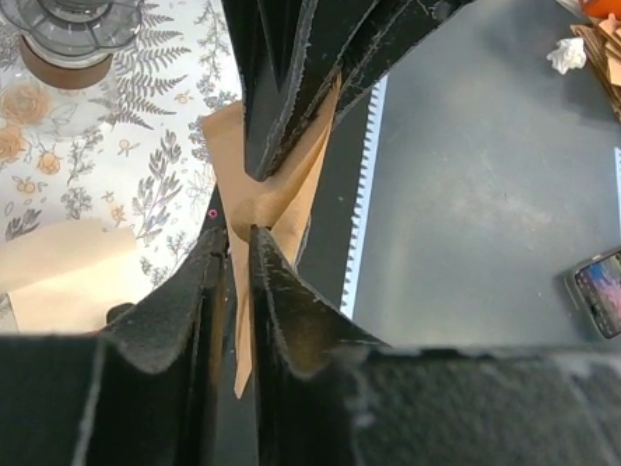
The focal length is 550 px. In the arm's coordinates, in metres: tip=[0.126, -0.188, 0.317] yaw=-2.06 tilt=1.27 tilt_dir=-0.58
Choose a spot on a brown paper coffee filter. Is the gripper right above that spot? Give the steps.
Brown paper coffee filter: pixel (276, 203)
Spot straight below the gripper: (121, 341)
Offset right in the picture ≈ 0.017 m
Offset up in the picture ≈ 0.017 m
Picture right, in the arm's axes = (cos(yaw), sin(yaw)) = (cos(-2.06), sin(-2.06)) = (-0.470, -0.883)
Picture up, in the arm's axes = (-sin(yaw), cos(yaw)) = (0.883, -0.470)
Move = offset right × picture right + offset up × picture up = 0.017 × (-0.470, -0.883) + 0.017 × (0.883, -0.470) = (0.007, -0.023) m
Target = tip + move = (0.126, -0.188) + (0.007, -0.023) = (0.133, -0.211) m
Distance to move = √(0.007² + (-0.023)²) = 0.024 m
Lined up (within 0.02 m)? 0.024 ≥ 0.02, so no
